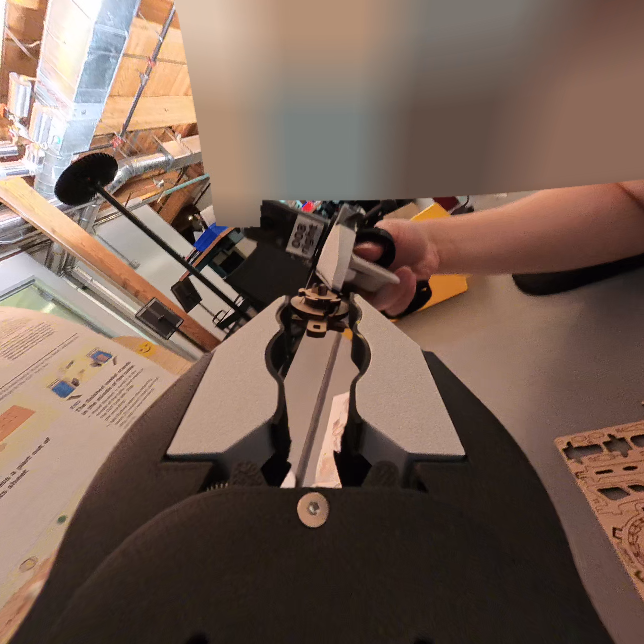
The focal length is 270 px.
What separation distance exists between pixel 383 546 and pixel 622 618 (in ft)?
0.817

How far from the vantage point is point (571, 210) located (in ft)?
0.899

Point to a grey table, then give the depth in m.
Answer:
(523, 366), 0.309 m

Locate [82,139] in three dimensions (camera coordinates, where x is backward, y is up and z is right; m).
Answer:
(-2.427, 1.640, -2.149)

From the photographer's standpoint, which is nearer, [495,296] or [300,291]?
[300,291]

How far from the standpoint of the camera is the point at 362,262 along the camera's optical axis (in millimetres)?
178

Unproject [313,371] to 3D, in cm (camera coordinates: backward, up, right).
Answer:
(-63.6, -11.6, -2.1)

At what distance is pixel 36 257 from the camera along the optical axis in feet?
11.368

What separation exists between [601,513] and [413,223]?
264 mm

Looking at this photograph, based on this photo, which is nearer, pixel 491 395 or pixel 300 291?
pixel 300 291

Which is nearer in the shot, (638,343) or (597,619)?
(597,619)

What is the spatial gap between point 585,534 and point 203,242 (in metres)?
2.577

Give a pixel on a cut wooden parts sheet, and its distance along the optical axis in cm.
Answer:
[609, 487], 20.0 cm

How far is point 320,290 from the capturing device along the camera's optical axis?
5.45 inches

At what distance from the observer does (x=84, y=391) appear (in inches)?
12.85

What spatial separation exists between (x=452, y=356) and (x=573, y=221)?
7.90 inches

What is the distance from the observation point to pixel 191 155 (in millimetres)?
4397

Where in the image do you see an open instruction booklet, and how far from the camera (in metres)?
(52, 400), 0.307 metres

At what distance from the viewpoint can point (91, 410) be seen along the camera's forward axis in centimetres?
31.9

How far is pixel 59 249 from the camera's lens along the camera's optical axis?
334.4 cm
